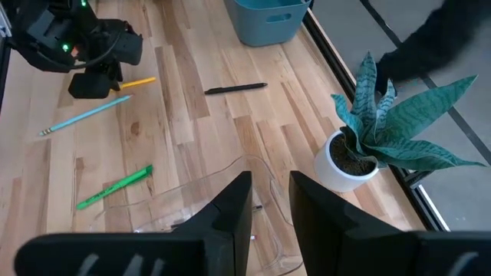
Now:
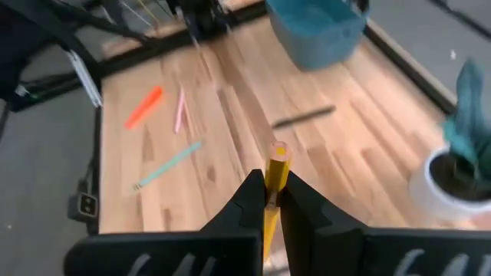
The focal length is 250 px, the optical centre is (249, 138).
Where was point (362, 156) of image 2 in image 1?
[282, 131]
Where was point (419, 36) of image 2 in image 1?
[357, 44]
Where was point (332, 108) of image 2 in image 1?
[264, 85]
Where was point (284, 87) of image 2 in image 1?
[223, 56]
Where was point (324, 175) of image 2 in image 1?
[246, 142]
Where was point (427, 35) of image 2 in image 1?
[364, 45]
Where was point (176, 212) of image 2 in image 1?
[91, 162]
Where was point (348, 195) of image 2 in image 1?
[263, 163]
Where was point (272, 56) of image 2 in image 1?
[218, 24]
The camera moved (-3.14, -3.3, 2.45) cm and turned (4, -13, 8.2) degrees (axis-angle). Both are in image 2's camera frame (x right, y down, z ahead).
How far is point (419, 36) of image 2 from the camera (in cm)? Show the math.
Same point in image 1: (357, 44)
Lens distortion: small
Corrected for the turn = (357, 44) rotated by (-4, 13, -8.2) degrees = (413, 33)
Shift in x = 413 - 419 = -6 px, too small to triangulate
Depth ≈ 174.0 cm
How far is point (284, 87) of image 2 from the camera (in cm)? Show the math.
Same point in image 1: (223, 56)
Lens distortion: small
Corrected for the turn = (223, 56) rotated by (-4, 13, -8.2) degrees = (270, 76)
Shift in x = 270 - 284 = -14 px
Pixels from centre = 270 - 249 = 21 px
Depth = (focal length · move right - pixels from centre · move ahead) / shift = (250 · (-3.14) - 21 · 2.45) / (-14) = (-785 - 51.45) / (-14) = -836.45 / (-14) = 59.7 cm
